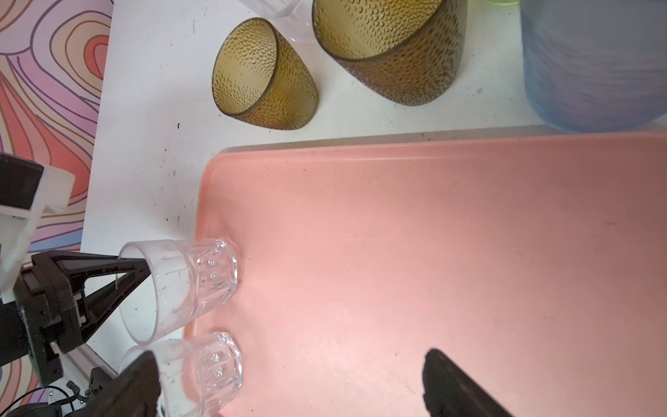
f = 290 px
Query: In terms of depth, which comes first from the camera: the spot at pixel (368,9) or the spot at pixel (23,395)?
A: the spot at pixel (23,395)
B: the spot at pixel (368,9)
Result: B
Query: Let me know the depth of the spot at pixel (72,33).
A: 13 cm
B: 20 cm
C: 52 cm
D: 33 cm
Result: C
Query: How far does the spot at pixel (129,192) sit from the spot at pixel (182,133)?
A: 10 cm
B: 25 cm
C: 6 cm
D: 16 cm
Result: D
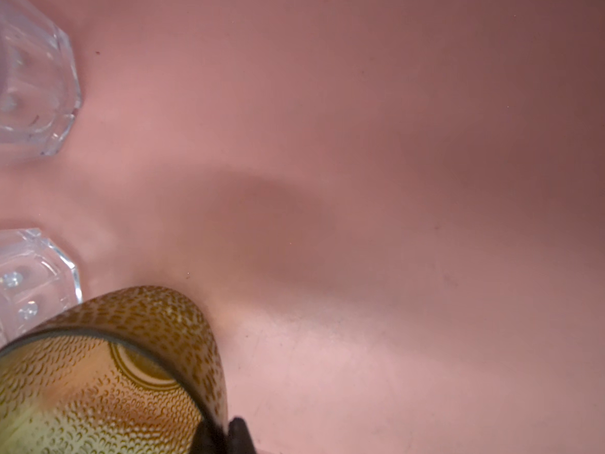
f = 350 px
Query: Let me know the depth of the spot at pixel (449,450).
A: 26 cm
B: 17 cm
C: 39 cm
D: 12 cm
Result: B
Query: How far does the spot at pixel (449,450) sit from the spot at pixel (392,73)?
A: 16 cm
B: 22 cm
C: 11 cm
D: 32 cm
Result: A
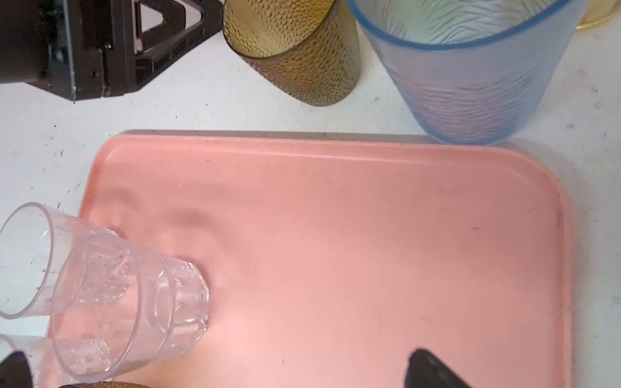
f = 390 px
Query: Let me know the depth of the spot at pixel (215,311).
A: 63 cm
B: 31 cm
C: 127 cm
D: 258 cm
Result: B
Query: How far does the spot at pixel (215,311) sit from the spot at pixel (610,146)?
A: 56 cm
B: 26 cm
C: 12 cm
D: 119 cm
Result: B
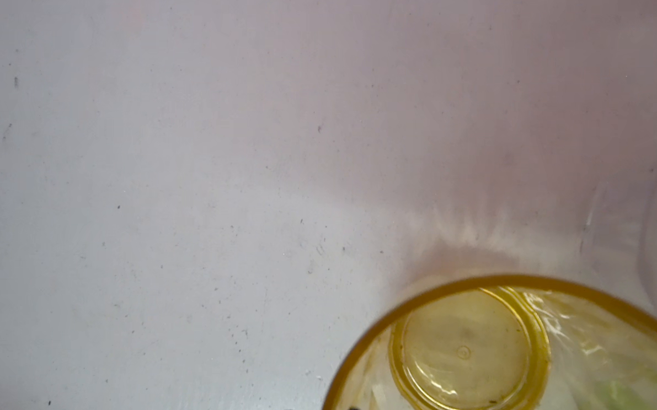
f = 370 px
Query: Let me know the depth of the spot at pixel (496,174).
A: 7 cm
B: 76 cm
C: 16 cm
D: 35 cm
Result: C
Query: How far does the spot at pixel (316,382) sit from the spot at pixel (444,125)?
A: 7 cm
B: 13 cm
C: 4 cm
Result: B
